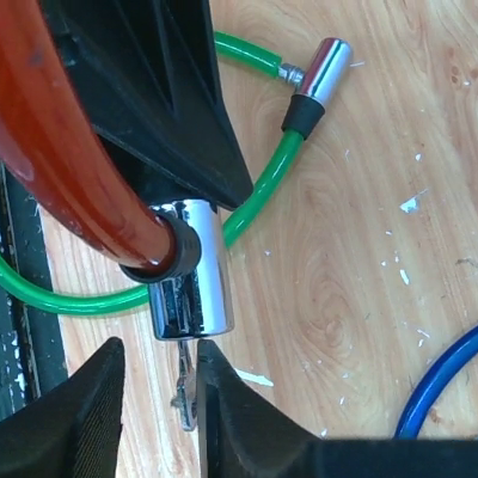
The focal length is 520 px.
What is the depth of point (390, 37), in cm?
30.7
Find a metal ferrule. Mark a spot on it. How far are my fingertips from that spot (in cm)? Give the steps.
Where the fingertips would meet: pixel (162, 351), depth ≈ 14.9 cm
Metal ferrule: pixel (334, 54), depth ≈ 29.3 cm
Ahead = object depth - fingertip depth = 29.3 - 14.9 = 14.4 cm
Right of the fingertips ≈ 9.2 cm
Down from the fingertips ≈ -15.1 cm
Total distance = √(ahead² + right² + down²) = √(14.4² + 9.2² + (-15.1)²) = 22.8 cm
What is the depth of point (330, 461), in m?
0.033
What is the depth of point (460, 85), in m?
0.297
